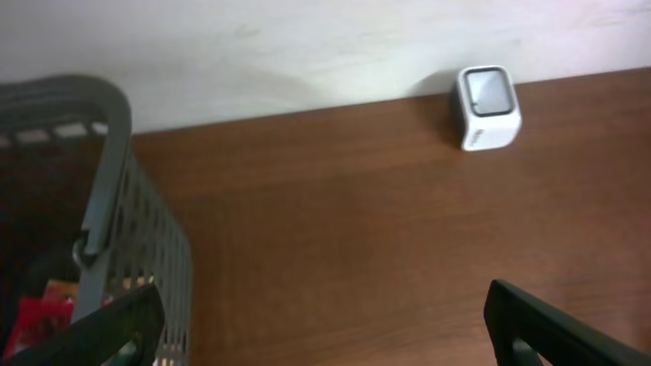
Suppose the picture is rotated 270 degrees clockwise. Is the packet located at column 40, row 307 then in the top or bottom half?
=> bottom
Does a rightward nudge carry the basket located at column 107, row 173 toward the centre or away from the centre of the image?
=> toward the centre
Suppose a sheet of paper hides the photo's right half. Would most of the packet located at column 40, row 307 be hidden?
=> no
